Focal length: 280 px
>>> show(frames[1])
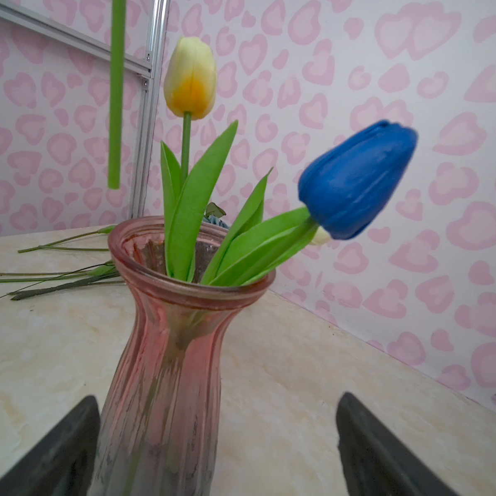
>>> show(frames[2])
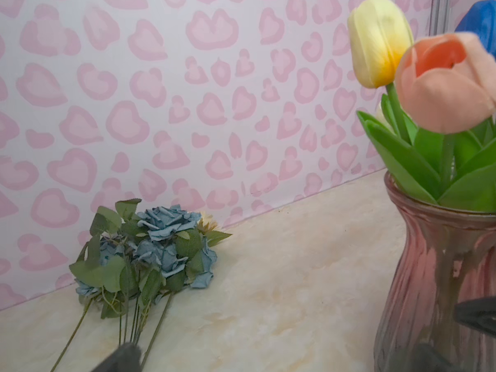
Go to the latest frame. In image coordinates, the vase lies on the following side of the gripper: right.
